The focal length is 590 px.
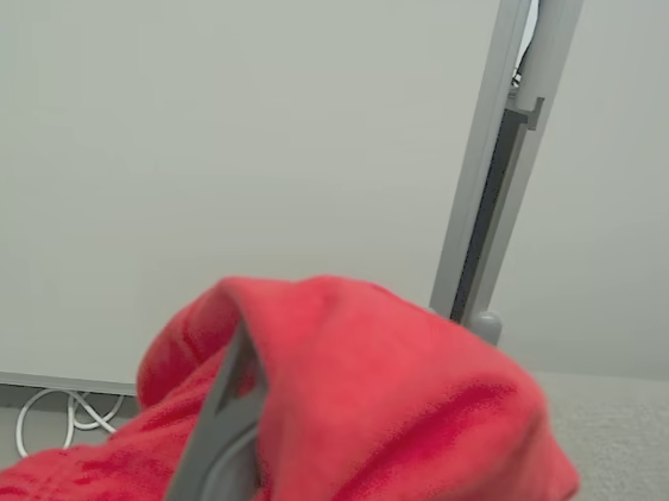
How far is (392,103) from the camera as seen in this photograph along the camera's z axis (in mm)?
623

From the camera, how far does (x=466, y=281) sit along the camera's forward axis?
0.726m

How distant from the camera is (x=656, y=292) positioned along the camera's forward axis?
73.0cm

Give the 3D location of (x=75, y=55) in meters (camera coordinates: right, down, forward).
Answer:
(-0.266, -0.201, 0.586)

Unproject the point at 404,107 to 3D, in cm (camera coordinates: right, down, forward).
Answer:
(7.1, -14.9, 62.6)

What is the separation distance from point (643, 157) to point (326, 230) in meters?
0.352

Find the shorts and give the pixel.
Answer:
[386,394]

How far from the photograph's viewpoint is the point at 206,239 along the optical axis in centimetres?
67.6

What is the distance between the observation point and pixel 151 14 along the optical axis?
576 millimetres

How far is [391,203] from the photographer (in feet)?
2.196

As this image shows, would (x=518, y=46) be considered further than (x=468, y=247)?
No

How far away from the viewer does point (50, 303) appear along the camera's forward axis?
2.302ft

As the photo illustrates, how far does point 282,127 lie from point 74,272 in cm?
31.1

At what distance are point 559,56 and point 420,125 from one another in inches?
5.90

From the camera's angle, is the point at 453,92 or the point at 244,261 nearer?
the point at 453,92

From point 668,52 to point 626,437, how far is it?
0.426 metres

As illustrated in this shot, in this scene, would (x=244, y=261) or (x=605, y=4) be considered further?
(x=244, y=261)

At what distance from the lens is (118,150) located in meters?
0.628
